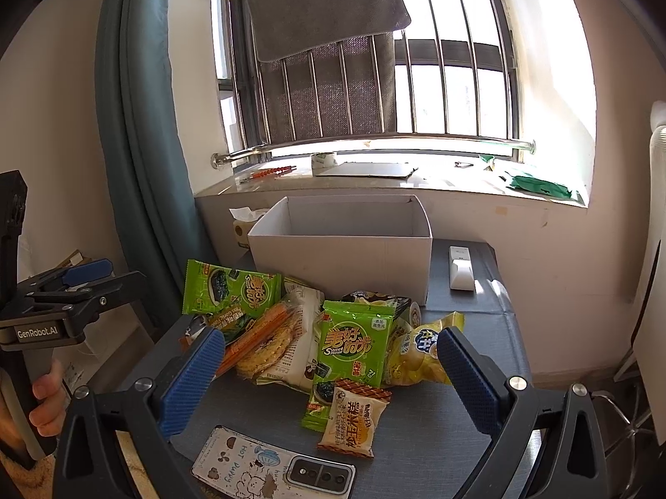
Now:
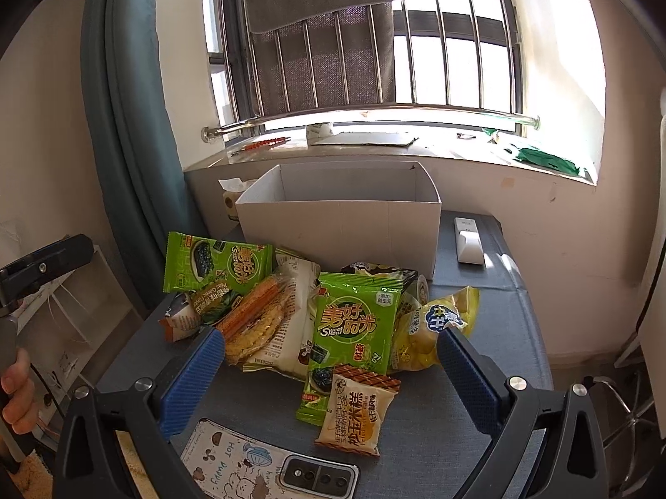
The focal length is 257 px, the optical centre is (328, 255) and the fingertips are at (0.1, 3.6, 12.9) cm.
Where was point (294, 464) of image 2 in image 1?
[299, 464]
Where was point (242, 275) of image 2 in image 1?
[254, 301]
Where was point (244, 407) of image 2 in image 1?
[256, 416]
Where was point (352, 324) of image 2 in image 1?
[351, 345]
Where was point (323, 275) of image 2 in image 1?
[326, 303]
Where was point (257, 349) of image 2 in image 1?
[269, 366]
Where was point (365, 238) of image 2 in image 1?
[364, 270]
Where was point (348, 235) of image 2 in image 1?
[349, 267]
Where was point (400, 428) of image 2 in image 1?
[391, 434]
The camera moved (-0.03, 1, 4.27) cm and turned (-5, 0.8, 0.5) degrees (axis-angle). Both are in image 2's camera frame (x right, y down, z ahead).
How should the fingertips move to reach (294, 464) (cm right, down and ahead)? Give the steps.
In image 1: (299, 464)
Lens distortion: too large to triangulate
Estimated depth ≈ 16.2 cm
Right of the camera ≈ -2.8 cm
Down from the camera ≈ 17.6 cm
Offset = (right, down, depth) - fingertips = (-2.8, 17.6, 16.2) - (0.1, 3.6, 12.9) = (-2.9, 14.0, 3.3) cm
Between the fingers? no
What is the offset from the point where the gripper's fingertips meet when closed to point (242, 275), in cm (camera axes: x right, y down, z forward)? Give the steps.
In image 1: (254, 301)
Lens distortion: small
With the camera's turn undone = (254, 301) rotated by (5, -0.8, -0.5) degrees = (251, 279)
Disparity in x = 251 - 242 = 9 px, too small to triangulate
Estimated depth ≈ 32.7 cm
Right of the camera ≈ -11.3 cm
Down from the camera ≈ 2.6 cm
Offset = (right, down, depth) - fingertips = (-11.3, 2.6, 32.7) - (0.1, 3.6, 12.9) = (-11.4, -1.0, 19.8) cm
Between the fingers? no
